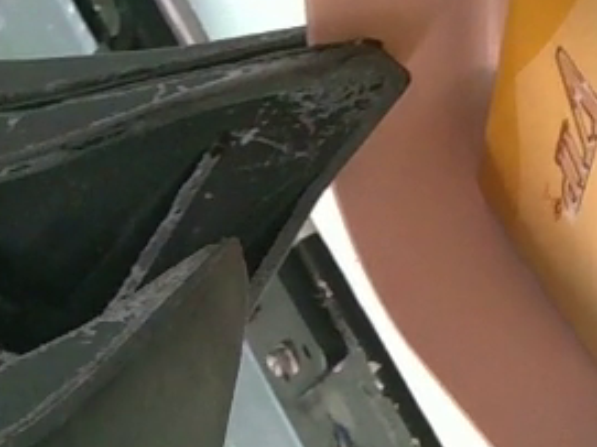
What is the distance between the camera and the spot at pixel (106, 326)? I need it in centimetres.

11.1cm.

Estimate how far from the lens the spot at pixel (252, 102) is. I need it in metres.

0.170m.

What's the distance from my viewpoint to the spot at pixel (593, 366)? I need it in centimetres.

17.3cm.

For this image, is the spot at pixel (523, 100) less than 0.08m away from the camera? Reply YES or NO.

NO.

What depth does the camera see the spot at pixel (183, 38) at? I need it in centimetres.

35.9cm.

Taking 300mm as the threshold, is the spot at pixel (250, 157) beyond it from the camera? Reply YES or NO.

NO.

